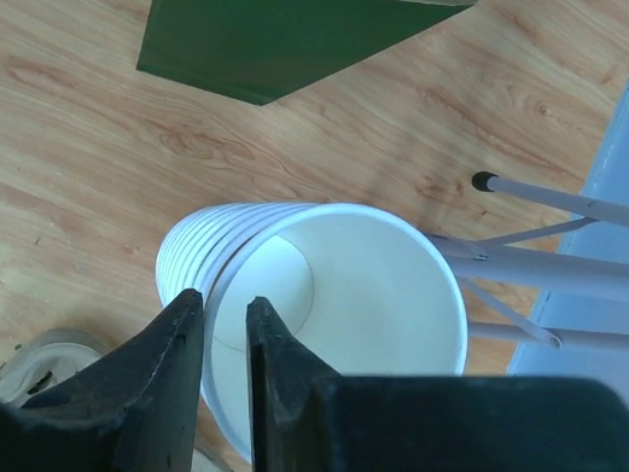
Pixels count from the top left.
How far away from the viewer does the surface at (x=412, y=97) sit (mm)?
Around 508 mm.

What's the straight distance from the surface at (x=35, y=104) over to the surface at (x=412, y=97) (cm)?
Around 33.5 cm.

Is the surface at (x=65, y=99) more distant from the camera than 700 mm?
No.

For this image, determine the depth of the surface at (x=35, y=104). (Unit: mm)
Around 380 mm.

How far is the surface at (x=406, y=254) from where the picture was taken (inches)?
Around 7.3 in.

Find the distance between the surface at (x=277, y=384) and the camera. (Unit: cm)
Around 8.0 cm.

